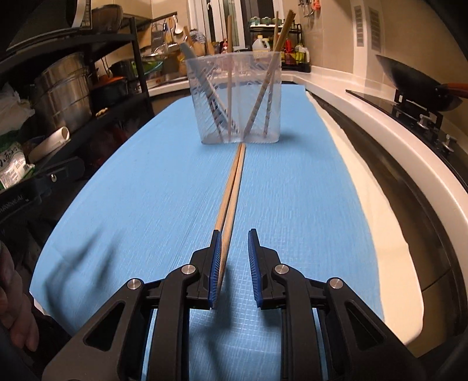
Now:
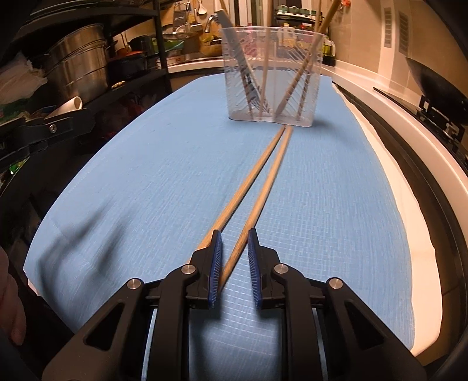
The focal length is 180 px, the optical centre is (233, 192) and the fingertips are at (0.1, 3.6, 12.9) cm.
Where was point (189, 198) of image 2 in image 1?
[166, 221]
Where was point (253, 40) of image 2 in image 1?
[216, 66]
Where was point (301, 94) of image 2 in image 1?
[265, 113]
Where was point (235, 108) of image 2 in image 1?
[206, 132]
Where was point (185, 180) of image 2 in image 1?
[163, 206]
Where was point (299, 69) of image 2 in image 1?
[259, 91]
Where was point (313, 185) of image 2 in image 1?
[273, 200]
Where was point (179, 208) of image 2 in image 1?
[158, 230]
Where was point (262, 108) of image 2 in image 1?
[231, 129]
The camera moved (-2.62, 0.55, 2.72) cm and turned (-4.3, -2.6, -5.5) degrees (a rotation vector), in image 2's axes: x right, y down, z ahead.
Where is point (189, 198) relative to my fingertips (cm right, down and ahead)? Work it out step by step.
Same point in image 1: (166, 221)
Lens distortion: too large to triangulate
Estimated depth ≈ 16.2 cm
Right of the camera ≈ -4.1 cm
Down from the camera ≈ 0.6 cm
Offset = (right, down, depth) - fingertips = (-4.1, 0.6, 16.2) - (0.1, 3.6, 12.9) = (-4.2, -3.0, 3.3) cm
Would closing now pinch that exact spot? no
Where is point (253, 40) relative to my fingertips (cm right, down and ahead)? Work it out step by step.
Same point in image 1: (216, 66)
Lens distortion: too large to triangulate
Estimated depth ≈ 17.9 cm
Right of the camera ≈ 2.7 cm
Down from the camera ≈ -20.6 cm
Offset = (right, down, depth) - fingertips = (2.7, -20.6, 17.9) - (0.1, 3.6, 12.9) = (2.6, -24.2, 5.0) cm
Would closing now pinch that exact spot? no
